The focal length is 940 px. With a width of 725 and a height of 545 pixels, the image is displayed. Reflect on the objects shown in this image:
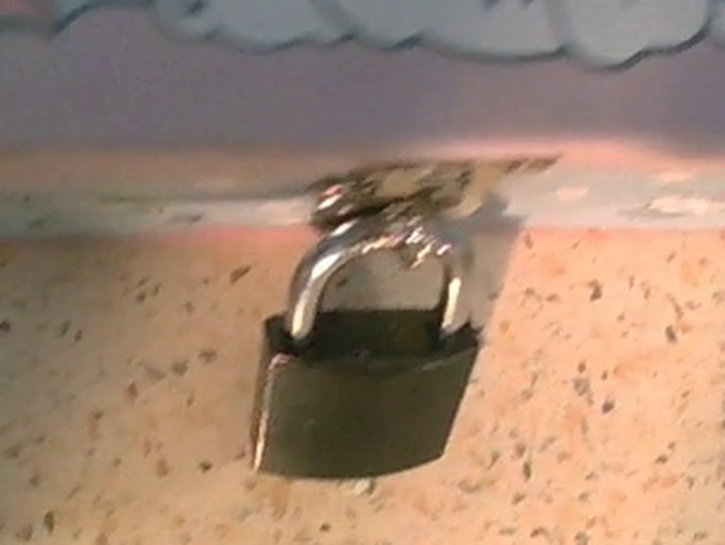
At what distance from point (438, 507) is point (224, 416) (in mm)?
40

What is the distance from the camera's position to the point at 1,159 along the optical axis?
83 mm

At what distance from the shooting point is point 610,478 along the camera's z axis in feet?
0.552

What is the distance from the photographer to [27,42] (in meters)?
0.082

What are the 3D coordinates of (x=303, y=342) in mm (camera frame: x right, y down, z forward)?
(-8, 10, 131)

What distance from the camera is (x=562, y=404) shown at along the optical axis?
0.168 m

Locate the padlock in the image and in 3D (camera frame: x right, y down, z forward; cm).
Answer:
(361, 392), at (0.0, 1.7, 13.4)

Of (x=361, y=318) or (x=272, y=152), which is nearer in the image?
(x=272, y=152)

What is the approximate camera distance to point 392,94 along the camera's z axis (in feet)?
0.293

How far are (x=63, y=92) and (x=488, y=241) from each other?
10.0 cm

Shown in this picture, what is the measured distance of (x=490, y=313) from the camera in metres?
0.167

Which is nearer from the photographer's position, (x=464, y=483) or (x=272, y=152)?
(x=272, y=152)

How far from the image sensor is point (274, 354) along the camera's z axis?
0.431 ft

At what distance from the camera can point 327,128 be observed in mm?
88

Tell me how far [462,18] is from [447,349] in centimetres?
5.7

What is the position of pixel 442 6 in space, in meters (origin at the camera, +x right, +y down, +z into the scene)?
(0.008, -0.026, 0.092)

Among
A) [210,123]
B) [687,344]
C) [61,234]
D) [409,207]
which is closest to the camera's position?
[210,123]

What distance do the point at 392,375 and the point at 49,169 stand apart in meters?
0.062
